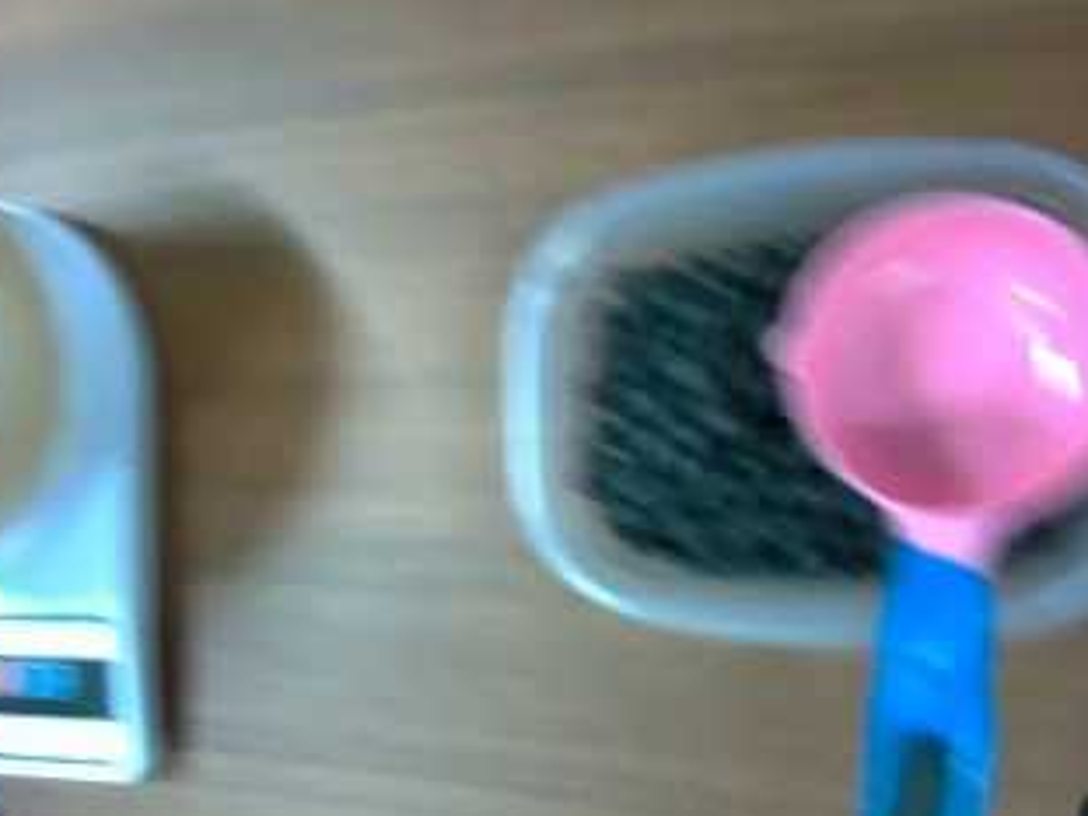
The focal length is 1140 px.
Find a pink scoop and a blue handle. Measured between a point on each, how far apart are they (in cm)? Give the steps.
Pink scoop: pixel (970, 372), depth ≈ 27.2 cm
Blue handle: pixel (932, 705), depth ≈ 26.1 cm
Difference in the image plane ≈ 7.8 cm
Depth difference = 27.2 - 26.1 = 1.1 cm
Distance = √(difference in the image plane² + depth difference²) = √(7.8² + 1.1²) = 7.9 cm
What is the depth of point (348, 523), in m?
0.405
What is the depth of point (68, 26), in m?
0.459
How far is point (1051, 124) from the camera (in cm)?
33.3
